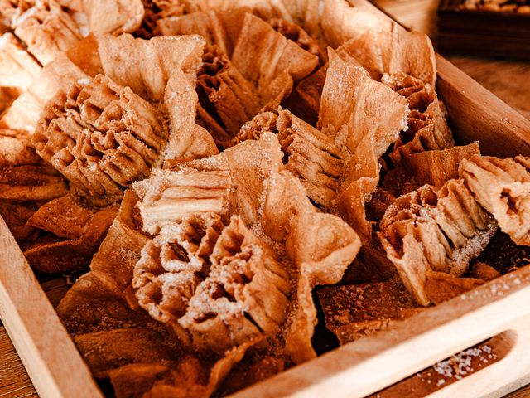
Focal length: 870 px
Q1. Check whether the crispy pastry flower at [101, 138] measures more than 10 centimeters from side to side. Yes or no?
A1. no

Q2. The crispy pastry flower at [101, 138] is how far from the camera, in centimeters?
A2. 44.2

